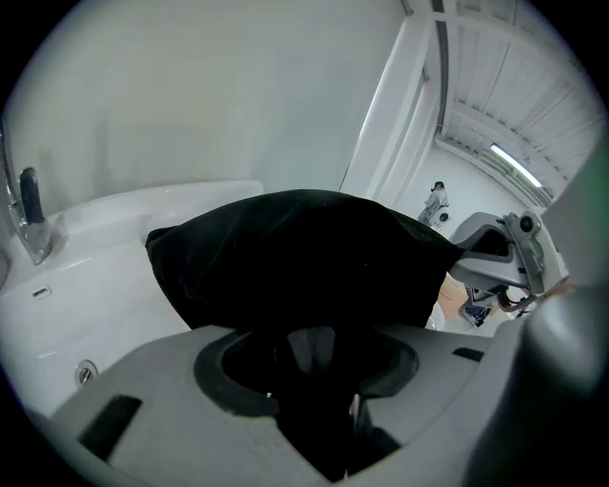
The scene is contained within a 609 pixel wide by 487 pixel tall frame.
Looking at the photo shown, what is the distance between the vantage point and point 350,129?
705 mm

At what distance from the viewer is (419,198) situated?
2628 mm

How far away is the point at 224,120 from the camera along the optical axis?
0.291 metres

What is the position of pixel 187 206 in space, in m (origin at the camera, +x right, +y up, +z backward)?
(-0.235, 0.072, -0.239)

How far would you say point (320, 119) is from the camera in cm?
51.7

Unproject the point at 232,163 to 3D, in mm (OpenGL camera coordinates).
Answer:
(-223, 247, -387)

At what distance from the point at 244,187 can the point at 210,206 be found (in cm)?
10.8

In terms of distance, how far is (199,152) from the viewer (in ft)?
0.979

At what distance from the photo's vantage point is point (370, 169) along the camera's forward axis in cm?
89.7

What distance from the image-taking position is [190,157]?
0.288 meters

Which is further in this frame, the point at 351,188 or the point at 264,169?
the point at 351,188

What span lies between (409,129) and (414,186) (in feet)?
6.137

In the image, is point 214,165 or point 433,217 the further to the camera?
point 433,217

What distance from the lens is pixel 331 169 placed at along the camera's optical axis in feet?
2.664

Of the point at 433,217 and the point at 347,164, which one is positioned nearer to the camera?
the point at 347,164

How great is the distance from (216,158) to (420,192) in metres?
3.695

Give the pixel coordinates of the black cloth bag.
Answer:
(296, 258)

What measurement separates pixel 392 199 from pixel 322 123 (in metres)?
1.555
